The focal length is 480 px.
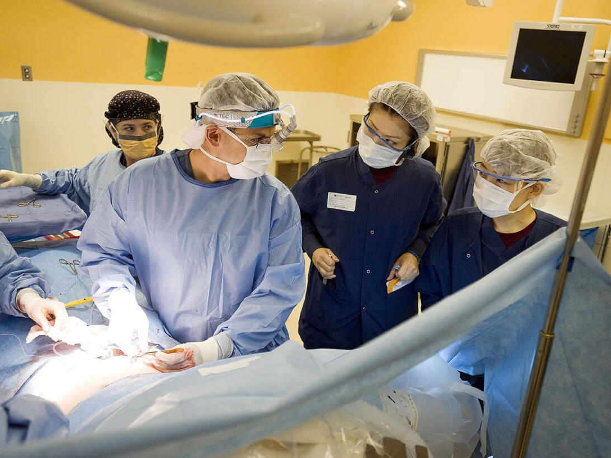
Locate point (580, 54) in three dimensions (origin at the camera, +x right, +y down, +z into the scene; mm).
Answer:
(1603, -1017, 2754)

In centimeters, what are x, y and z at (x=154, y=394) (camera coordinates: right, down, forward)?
(-23, 26, 74)

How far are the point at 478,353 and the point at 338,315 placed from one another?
3.03ft

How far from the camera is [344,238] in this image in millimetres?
1882

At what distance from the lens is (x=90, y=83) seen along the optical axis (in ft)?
13.9

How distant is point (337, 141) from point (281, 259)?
418cm

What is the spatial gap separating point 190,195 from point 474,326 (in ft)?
3.32

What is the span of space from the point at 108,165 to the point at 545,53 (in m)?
2.60

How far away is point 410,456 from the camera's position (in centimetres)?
79

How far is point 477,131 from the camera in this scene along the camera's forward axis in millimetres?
3850

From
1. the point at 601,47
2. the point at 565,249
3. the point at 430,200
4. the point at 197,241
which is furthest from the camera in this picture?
the point at 601,47

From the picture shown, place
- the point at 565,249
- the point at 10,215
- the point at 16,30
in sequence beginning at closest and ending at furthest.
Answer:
the point at 565,249
the point at 10,215
the point at 16,30

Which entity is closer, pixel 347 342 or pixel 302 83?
pixel 347 342

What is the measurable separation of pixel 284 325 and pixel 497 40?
10.2ft

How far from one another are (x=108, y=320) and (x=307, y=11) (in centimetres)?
136

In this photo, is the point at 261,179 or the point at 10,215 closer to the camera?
the point at 261,179

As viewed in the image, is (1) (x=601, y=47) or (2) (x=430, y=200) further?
(1) (x=601, y=47)

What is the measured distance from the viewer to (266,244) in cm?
150

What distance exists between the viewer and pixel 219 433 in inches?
22.3

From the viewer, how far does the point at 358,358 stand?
0.62 meters

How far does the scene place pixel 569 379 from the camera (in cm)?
87

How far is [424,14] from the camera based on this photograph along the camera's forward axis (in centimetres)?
419

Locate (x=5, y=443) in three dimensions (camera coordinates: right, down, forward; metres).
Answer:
(-0.41, 0.29, 0.66)
